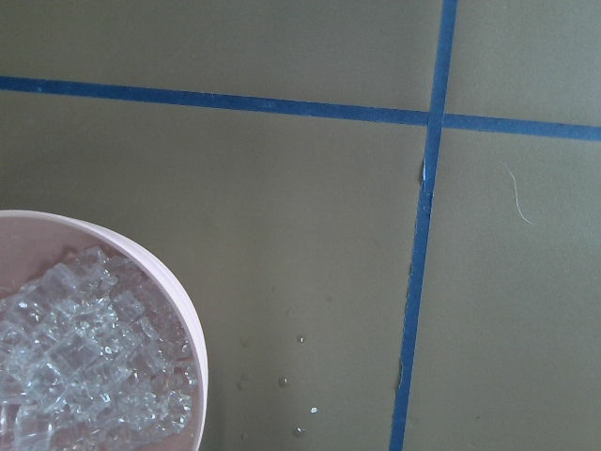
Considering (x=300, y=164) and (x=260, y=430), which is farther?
(x=260, y=430)

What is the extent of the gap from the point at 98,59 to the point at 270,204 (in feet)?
0.536

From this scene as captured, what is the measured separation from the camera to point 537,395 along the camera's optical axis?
1.099ft

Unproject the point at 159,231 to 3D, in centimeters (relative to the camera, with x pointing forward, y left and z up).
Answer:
(32.8, 10.7, -0.6)

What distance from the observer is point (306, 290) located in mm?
330

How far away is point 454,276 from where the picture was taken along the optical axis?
0.327 m

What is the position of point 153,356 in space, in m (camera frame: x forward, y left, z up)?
(0.288, 0.098, -0.088)

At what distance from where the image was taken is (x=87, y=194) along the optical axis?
12.81 inches

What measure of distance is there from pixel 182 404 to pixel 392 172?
0.218 meters

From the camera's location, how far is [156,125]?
0.319 meters

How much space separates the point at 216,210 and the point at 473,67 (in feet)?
0.701

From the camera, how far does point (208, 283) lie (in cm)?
33.0

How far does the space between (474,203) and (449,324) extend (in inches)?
3.69

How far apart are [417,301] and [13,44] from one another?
1.159 feet

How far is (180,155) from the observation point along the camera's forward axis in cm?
32.1

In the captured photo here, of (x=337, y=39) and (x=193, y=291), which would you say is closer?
(x=337, y=39)

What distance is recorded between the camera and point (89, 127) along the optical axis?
0.320 meters

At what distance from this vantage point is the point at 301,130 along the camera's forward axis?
12.50 inches

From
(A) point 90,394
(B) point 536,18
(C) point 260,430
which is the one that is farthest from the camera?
(C) point 260,430

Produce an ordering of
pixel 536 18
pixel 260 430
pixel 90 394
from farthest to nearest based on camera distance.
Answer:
pixel 260 430 → pixel 536 18 → pixel 90 394

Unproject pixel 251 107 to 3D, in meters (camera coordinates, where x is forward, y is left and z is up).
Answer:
(0.316, 0.037, 0.085)

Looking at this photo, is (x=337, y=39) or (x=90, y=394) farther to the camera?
(x=337, y=39)

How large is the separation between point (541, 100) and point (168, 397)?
33.4 centimetres
